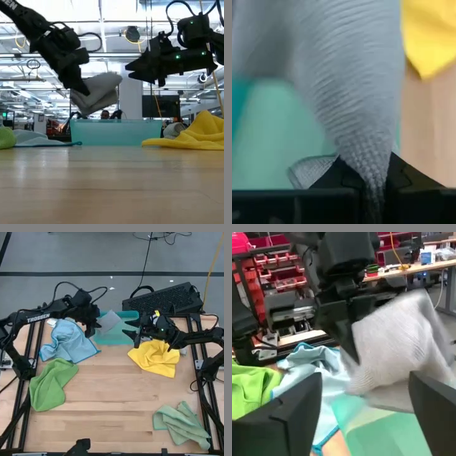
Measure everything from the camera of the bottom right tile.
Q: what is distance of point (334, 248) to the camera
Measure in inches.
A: ~7.7 inches
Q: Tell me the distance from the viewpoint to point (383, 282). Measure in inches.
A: ~10.2 inches
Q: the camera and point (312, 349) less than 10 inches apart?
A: no
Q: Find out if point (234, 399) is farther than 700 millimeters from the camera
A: no
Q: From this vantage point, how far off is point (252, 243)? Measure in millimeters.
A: ~2200 millimeters
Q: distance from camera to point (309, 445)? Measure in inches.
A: ~3.3 inches
